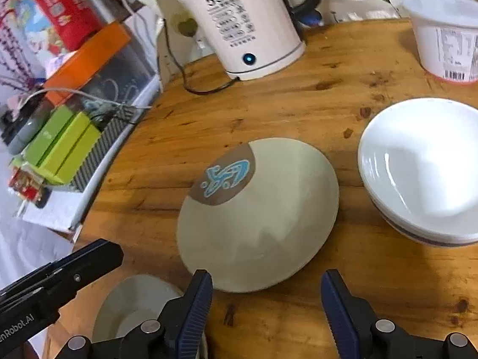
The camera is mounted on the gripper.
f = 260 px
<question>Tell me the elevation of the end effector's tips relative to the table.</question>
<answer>roughly 6.4 cm</answer>
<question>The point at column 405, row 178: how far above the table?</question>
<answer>roughly 3.9 cm</answer>
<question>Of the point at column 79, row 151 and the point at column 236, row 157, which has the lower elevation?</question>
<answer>the point at column 236, row 157</answer>
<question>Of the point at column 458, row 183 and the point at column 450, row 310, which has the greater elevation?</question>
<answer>the point at column 458, row 183</answer>
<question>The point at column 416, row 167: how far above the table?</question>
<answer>roughly 3.5 cm</answer>
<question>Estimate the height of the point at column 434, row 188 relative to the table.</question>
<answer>roughly 2.2 cm</answer>
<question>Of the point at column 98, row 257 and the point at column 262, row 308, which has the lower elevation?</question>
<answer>the point at column 262, row 308</answer>
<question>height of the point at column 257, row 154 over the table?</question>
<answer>roughly 1.5 cm</answer>
